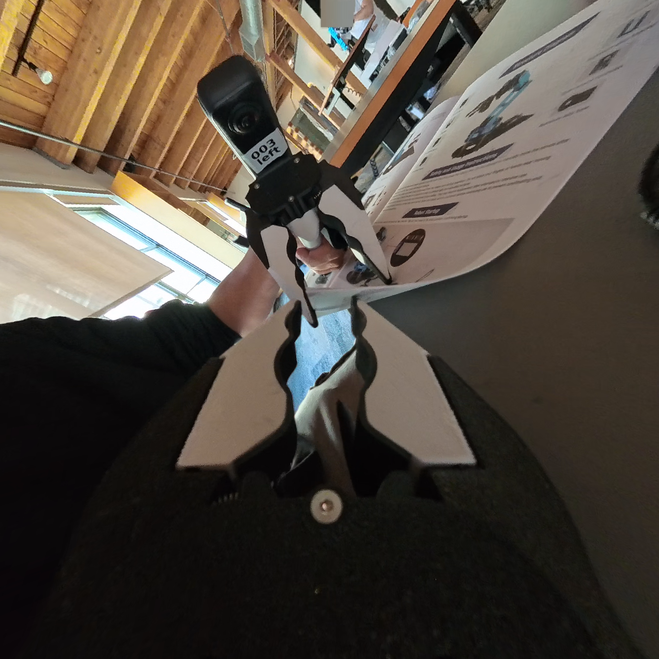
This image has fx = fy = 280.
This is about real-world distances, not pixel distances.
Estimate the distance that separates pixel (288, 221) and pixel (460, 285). 0.17 meters
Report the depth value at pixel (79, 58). 3.07 meters
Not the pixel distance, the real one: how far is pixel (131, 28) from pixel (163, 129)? 1.70 meters
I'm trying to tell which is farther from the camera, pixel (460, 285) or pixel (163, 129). pixel (163, 129)
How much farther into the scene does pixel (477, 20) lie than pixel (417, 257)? 3.29 meters
